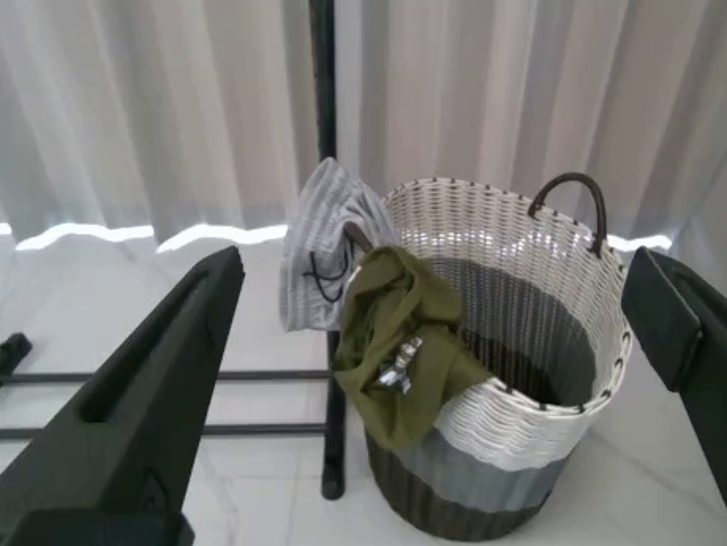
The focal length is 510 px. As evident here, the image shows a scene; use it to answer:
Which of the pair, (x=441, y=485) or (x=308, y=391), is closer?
(x=441, y=485)

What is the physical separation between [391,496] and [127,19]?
1.231 m

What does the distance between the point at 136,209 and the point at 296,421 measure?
927 millimetres

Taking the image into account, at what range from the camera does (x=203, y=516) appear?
845mm

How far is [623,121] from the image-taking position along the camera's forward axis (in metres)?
1.381

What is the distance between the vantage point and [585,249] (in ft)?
2.307

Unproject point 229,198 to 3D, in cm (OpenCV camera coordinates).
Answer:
(-39.5, -22.1, 155.1)

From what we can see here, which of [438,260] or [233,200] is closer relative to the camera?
[438,260]

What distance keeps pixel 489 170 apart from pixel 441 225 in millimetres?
632

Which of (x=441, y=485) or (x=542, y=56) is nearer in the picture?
(x=441, y=485)

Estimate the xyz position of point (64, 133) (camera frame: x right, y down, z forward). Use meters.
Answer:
(-0.825, -0.384, 1.458)

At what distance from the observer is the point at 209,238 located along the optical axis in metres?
1.568

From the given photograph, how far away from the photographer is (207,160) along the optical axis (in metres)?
1.492

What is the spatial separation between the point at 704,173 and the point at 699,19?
425 millimetres

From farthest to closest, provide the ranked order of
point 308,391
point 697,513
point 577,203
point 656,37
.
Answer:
point 577,203
point 656,37
point 308,391
point 697,513

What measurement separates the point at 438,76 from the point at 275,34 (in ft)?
1.376

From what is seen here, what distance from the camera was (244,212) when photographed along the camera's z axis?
1.569 meters

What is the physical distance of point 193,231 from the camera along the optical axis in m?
1.584

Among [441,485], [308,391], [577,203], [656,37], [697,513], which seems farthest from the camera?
[577,203]

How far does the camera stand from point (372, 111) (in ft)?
4.436

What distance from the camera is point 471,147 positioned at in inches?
57.02

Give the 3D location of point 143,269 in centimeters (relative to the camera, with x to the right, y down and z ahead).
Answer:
(-59.7, -0.9, 142.7)

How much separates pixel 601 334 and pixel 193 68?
1173mm
